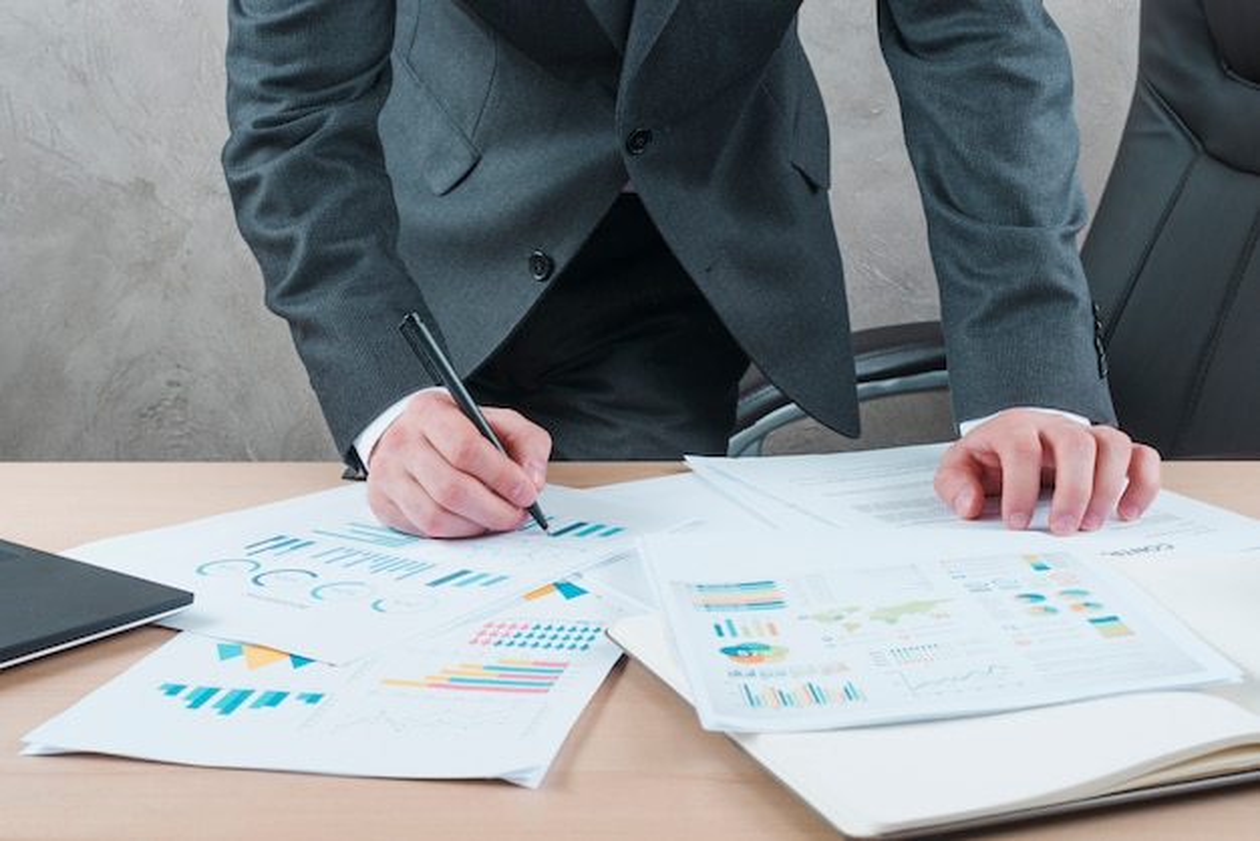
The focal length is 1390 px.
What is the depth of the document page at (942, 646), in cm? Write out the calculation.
Edges: (678, 660), (1231, 664)
Real size: about 25.4 cm
Apparent size = sqrt((1231 - 678)^2 + (664 - 660)^2) = 553 px
Depth = focal length * real size / apparent size = 1390 * 25.4 / 553 = 63.8 cm
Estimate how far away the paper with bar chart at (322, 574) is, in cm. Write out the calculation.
Edges: (162, 623), (649, 513)
Real size: about 28.8 cm
Apparent size = sqrt((649 - 162)^2 + (623 - 513)^2) = 499 px
Depth = focal length * real size / apparent size = 1390 * 28.8 / 499 = 80.2 cm
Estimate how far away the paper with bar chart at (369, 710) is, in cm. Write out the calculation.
Edges: (25, 736), (619, 658)
Real size: about 25.9 cm
Apparent size = sqrt((619 - 25)^2 + (736 - 658)^2) = 599 px
Depth = focal length * real size / apparent size = 1390 * 25.9 / 599 = 60.1 cm
